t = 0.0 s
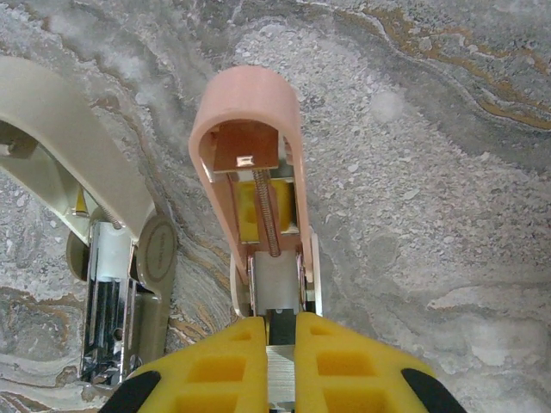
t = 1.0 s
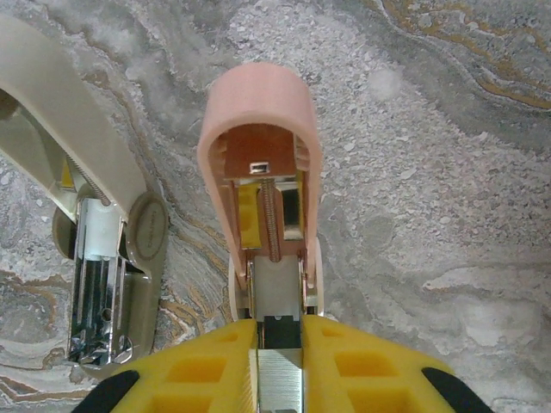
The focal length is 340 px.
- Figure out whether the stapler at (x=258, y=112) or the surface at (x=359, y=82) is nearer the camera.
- the stapler at (x=258, y=112)
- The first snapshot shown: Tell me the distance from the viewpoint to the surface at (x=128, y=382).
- 61 millimeters
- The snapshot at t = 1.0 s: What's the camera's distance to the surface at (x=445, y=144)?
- 120 millimeters
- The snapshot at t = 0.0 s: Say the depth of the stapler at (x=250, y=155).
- 67 millimeters
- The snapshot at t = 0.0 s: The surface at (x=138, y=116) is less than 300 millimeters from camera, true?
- yes
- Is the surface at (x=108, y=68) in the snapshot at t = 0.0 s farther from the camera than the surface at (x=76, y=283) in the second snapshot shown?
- yes
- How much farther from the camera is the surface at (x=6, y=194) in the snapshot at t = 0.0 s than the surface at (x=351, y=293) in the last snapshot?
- 24 millimeters
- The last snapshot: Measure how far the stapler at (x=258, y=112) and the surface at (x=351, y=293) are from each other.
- 84 millimeters
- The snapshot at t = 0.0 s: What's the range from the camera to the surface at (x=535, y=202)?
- 117 millimeters
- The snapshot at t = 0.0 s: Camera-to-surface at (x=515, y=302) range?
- 114 millimeters
